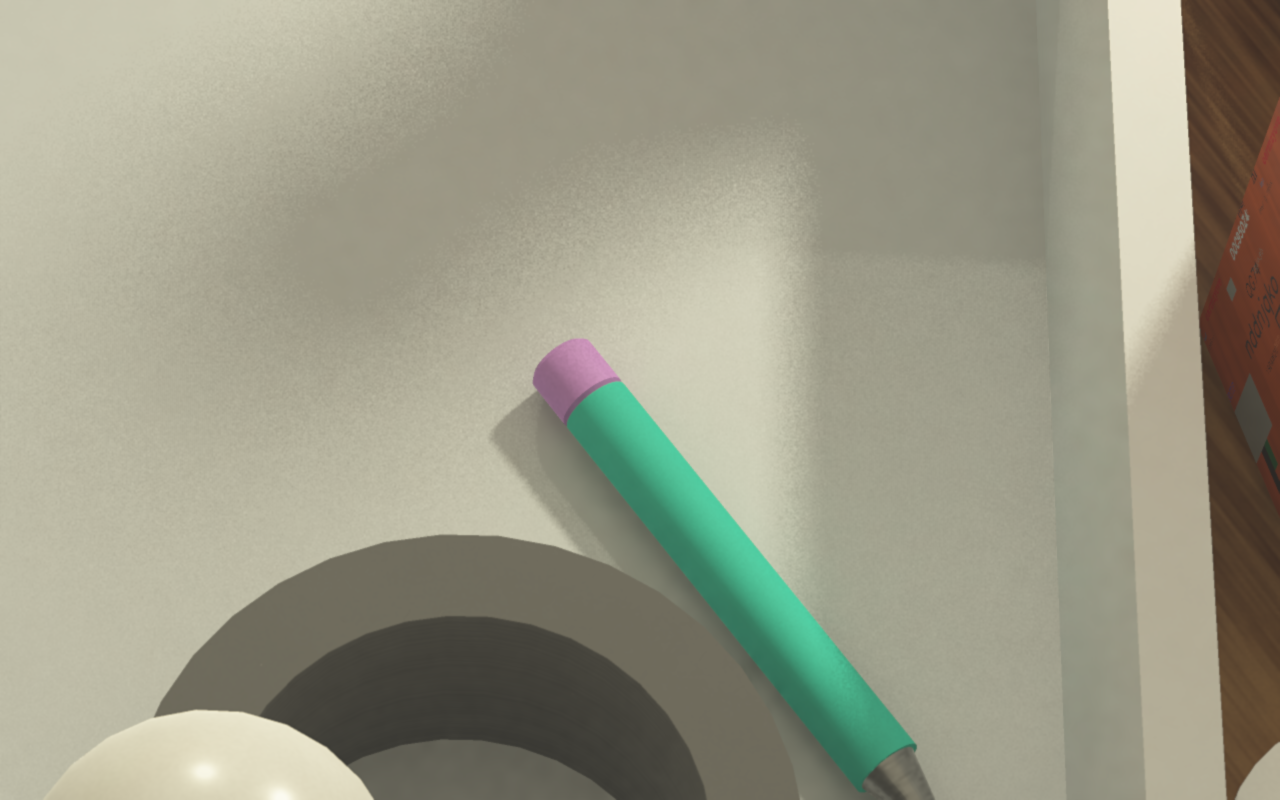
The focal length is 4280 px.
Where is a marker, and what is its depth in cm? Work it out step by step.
Position in the image: (731, 573)
Endpoints: (708, 602), (764, 557)
Span in the image = √((764 − 708)² + (602 − 557)²) = 72 px
Real span ≈ 1.2 cm
Distance = focal length × real span / span in the image = 4280 × 1.2 / 72 = 71.3 cm
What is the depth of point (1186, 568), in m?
0.66
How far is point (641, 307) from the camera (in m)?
0.76
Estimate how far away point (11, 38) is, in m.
0.78
